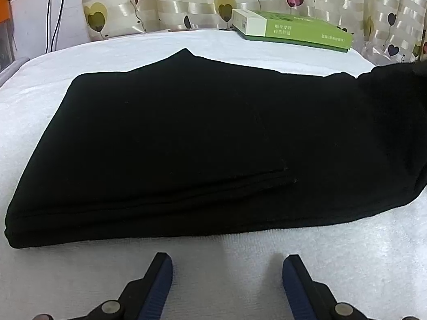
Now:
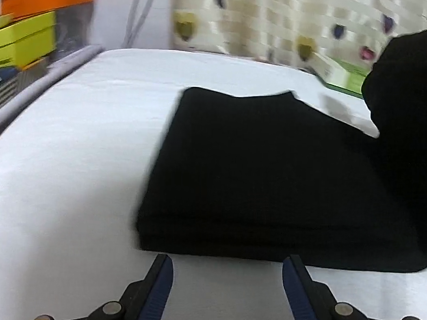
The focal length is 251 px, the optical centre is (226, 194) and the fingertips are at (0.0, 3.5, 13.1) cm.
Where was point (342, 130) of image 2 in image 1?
[248, 75]
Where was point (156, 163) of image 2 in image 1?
[31, 159]
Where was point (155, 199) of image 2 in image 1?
[29, 194]
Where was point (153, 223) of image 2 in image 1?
[24, 219]
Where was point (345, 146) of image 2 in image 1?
[254, 90]
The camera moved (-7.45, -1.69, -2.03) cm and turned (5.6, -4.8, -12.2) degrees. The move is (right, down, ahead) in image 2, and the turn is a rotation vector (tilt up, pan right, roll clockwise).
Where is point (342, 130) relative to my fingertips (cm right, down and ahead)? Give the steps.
Match in image 1: (248, 75)
Lens distortion: too large to triangulate
Depth ≈ 27.2 cm
Right of the camera ≈ 14.0 cm
Down from the camera ≈ -7.7 cm
From the fingertips = (right, down, depth) - fingertips = (14.0, -7.7, 27.2) - (0.0, 3.5, 13.1) = (14.0, -11.2, 14.1) cm
Would the fingertips close on that exact spot? no
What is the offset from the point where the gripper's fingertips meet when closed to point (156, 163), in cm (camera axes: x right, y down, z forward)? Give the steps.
Match in image 1: (31, 159)
Lens distortion: too large to triangulate
Depth ≈ 19.0 cm
Right of the camera ≈ -5.5 cm
Down from the camera ≈ -2.5 cm
From the fingertips = (right, down, depth) - fingertips = (-5.5, -2.5, 19.0) - (0.0, 3.5, 13.1) = (-5.5, -6.0, 5.9) cm
Would the fingertips close on that exact spot? no
